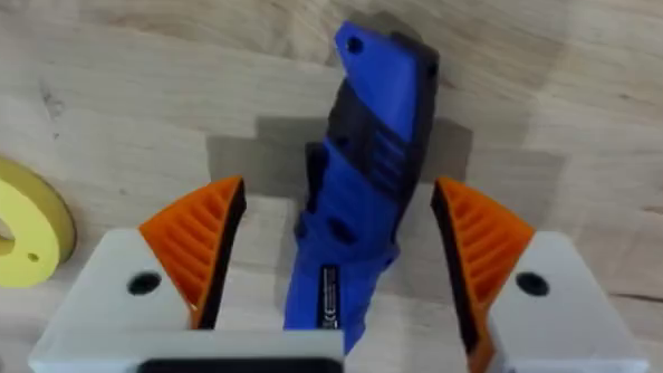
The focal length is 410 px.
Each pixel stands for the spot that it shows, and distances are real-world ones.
The distance separating point x=189, y=21 and point x=365, y=17 is roughly 8.4cm.
Measured in 3D, the distance from point x=660, y=201 to point x=497, y=12 is 14.2cm.
The depth of point x=279, y=161 is 22.5cm.
In camera coordinates, point x=660, y=201 has a depth of 22.5cm.
In this image, the depth of point x=497, y=12 is roughly 18.4cm.
From the viewpoint of this photo, point x=424, y=192 is 23.0cm away.
